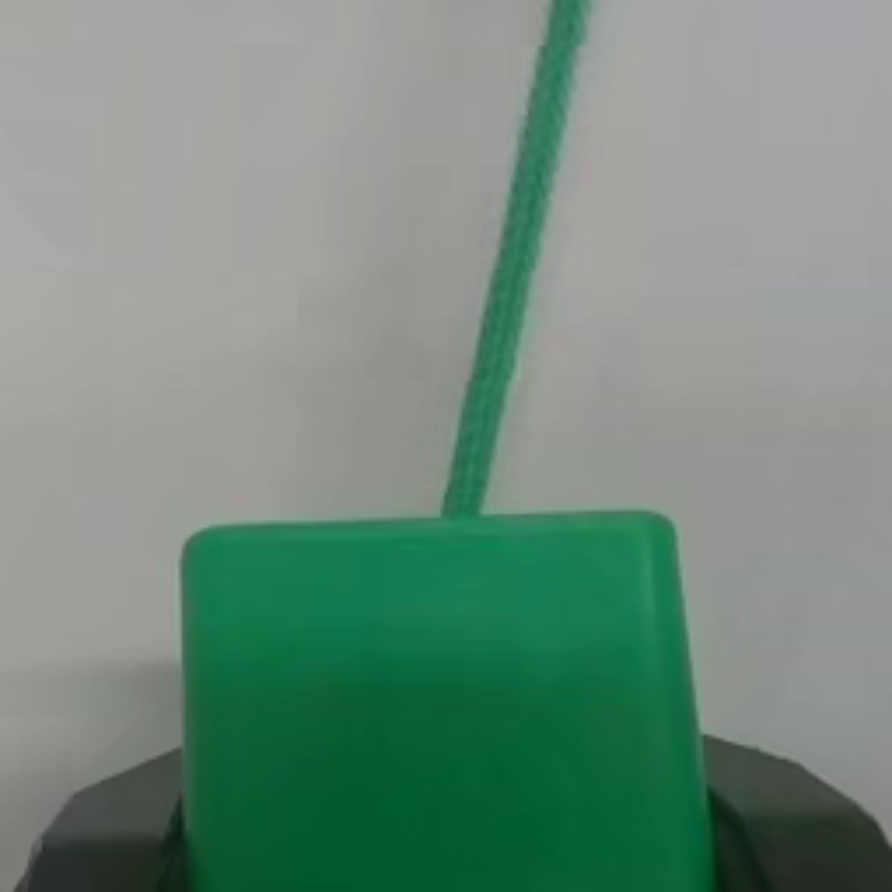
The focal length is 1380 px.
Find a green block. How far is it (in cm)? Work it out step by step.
Position in the image: (449, 809)
Edge pixels: (188, 783), (699, 764)
Apparent size = √((699 - 188)² + (783 - 764)²) = 511 px
True size ≈ 2.7 cm
Depth = focal length × true size / apparent size = 1380 × 2.7 / 511 = 7.3 cm
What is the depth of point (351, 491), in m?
0.109
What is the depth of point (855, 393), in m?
0.108
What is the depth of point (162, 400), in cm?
11.4
